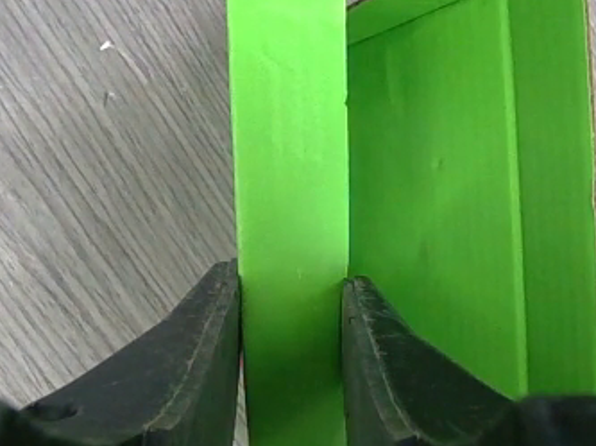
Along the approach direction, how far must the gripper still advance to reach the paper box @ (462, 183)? Around 27 mm forward.
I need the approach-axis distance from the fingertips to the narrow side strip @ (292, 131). Still 14 mm.
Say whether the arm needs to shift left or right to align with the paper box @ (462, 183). That's right.
